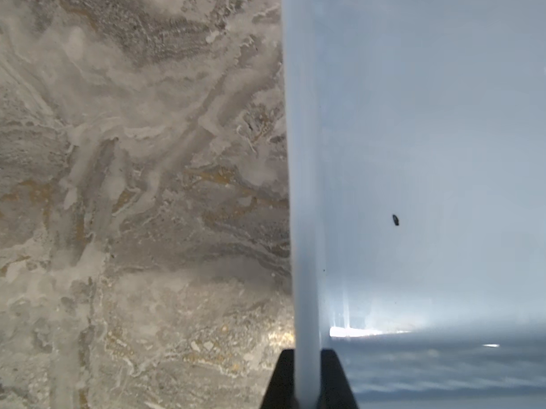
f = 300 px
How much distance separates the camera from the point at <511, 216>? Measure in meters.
0.129
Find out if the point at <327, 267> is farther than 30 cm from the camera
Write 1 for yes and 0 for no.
0
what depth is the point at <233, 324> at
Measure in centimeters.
16.1
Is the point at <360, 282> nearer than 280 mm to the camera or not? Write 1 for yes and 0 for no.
1
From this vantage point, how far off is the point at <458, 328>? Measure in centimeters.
13.7
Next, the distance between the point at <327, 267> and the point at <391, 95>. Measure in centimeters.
8.4
